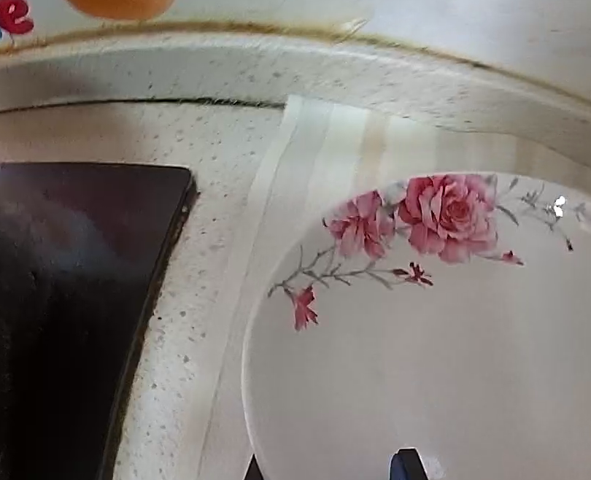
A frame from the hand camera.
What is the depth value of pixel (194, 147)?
~263 mm
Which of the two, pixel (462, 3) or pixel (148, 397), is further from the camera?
pixel (462, 3)
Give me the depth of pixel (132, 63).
~319 mm
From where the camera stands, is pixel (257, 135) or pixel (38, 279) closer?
pixel (38, 279)
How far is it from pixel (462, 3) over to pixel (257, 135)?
~159 mm
